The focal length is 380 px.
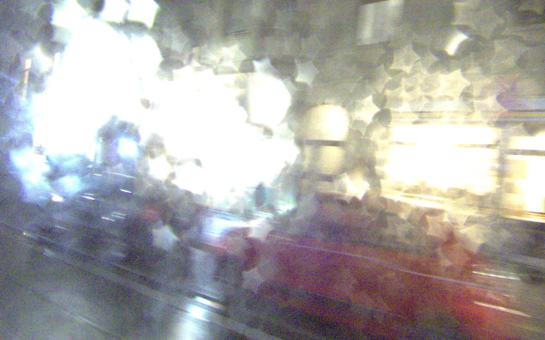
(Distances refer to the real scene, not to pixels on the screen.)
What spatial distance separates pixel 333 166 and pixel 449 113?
5.00 meters

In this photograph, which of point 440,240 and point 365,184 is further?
point 365,184

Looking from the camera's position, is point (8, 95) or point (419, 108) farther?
point (8, 95)

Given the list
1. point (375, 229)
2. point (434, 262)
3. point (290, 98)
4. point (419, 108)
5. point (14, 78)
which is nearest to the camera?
point (434, 262)

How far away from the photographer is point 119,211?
6.36 m

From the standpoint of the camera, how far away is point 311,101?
11632 mm

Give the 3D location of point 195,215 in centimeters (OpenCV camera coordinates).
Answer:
(-134, 76, 667)

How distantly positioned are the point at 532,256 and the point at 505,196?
1.64 meters

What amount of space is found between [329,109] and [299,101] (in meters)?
0.96

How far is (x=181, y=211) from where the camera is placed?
647cm

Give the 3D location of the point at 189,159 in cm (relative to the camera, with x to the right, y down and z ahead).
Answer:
(-313, -36, 1448)

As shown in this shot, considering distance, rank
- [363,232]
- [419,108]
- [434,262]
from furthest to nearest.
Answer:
[419,108], [363,232], [434,262]

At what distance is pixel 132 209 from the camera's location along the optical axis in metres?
6.27

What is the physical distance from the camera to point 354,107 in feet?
35.3

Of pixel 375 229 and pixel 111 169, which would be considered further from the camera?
pixel 111 169

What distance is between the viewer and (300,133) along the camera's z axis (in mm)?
11832

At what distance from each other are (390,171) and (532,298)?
4.56 meters

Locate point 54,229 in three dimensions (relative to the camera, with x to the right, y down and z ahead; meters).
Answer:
(-4.55, 1.20, 7.86)

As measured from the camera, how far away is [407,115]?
9864mm

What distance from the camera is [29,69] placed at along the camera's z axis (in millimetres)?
25362

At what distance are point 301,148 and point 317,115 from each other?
1.08 meters

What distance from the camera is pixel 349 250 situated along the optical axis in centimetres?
393

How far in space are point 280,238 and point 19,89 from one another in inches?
1069
